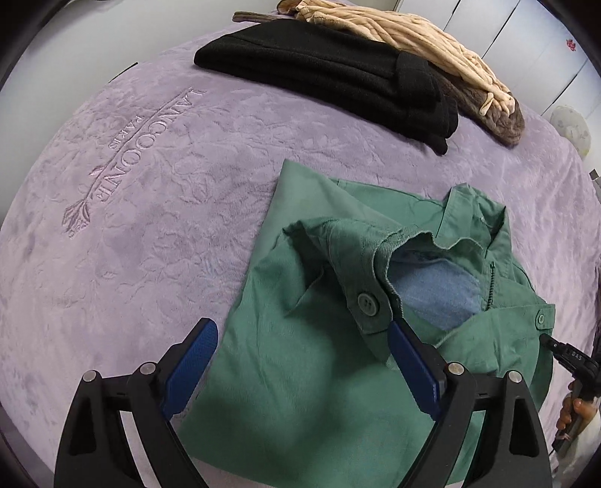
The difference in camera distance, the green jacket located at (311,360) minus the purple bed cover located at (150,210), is -0.024 m.
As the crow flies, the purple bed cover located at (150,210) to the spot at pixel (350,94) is 0.286 m.
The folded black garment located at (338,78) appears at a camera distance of 0.250 m.
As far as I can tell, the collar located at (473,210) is 0.247 m from the camera.
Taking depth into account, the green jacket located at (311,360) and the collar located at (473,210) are 0.279 m apart.
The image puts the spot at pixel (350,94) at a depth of 0.258 m.
